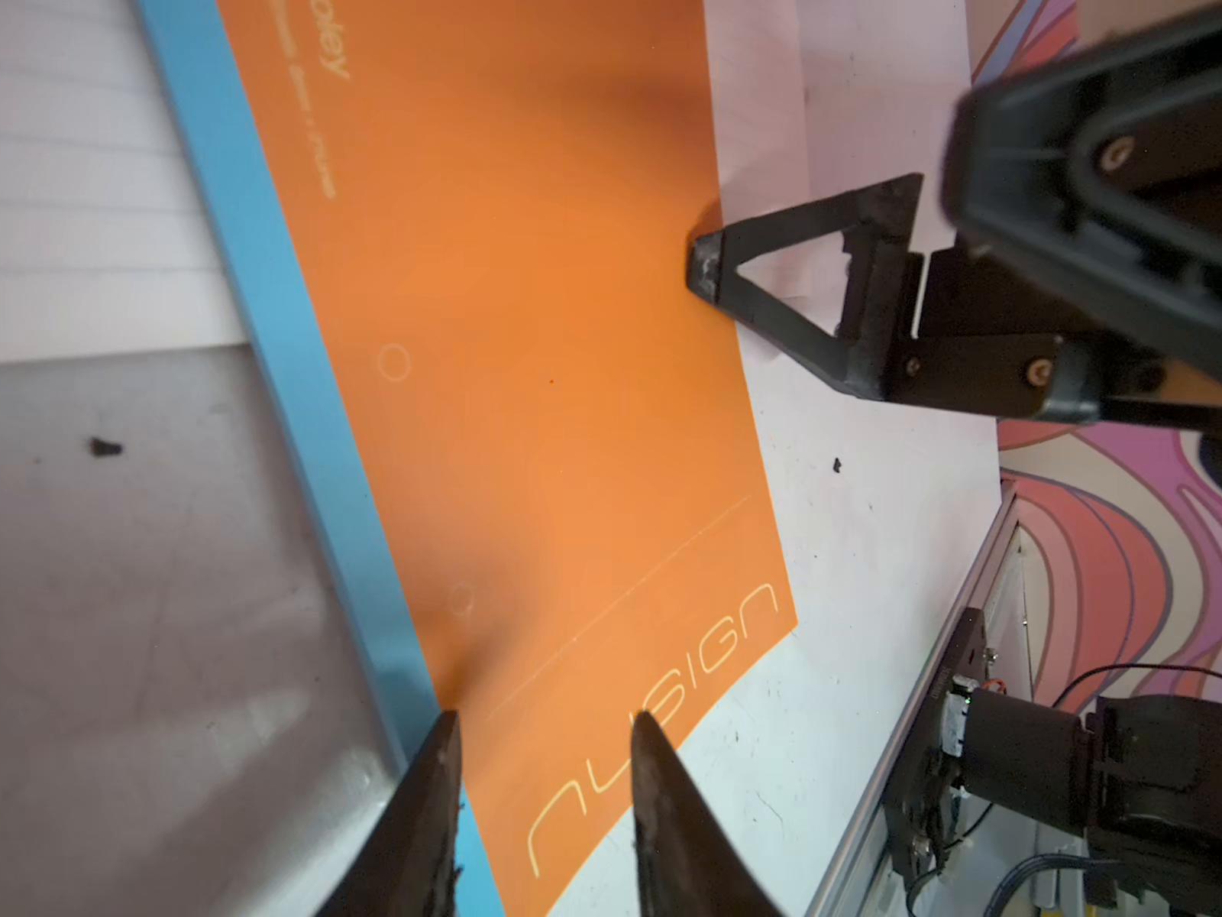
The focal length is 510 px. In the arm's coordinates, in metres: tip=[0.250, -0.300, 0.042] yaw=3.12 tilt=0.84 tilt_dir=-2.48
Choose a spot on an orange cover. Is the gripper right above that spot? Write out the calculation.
Orange cover: pixel (489, 150)
Going straight down, the gripper lands at: (468, 694)
Gap right in the image ≈ 0.002 m
Gap up in the image ≈ 0.112 m
Image right, in the arm's axes = (cos(yaw), sin(yaw)) = (cos(3.12), sin(3.12)) = (-1.000, 0.022)
Image up, in the arm's axes = (-sin(yaw), cos(yaw)) = (-0.022, -1.000)
Move = gap right · image right + gap up · image up = 0.002 · (-1.000, 0.022) + 0.112 · (-0.022, -1.000) = (-0.004, -0.112) m
Goal = tip + move = (0.250, -0.300) + (-0.004, -0.112) = (0.246, -0.412) m
Length of the move = √((-0.004)² + (-0.112)²) = 0.112 m
Lined up (within 0.02 m)? 0.112 ≥ 0.02, so no
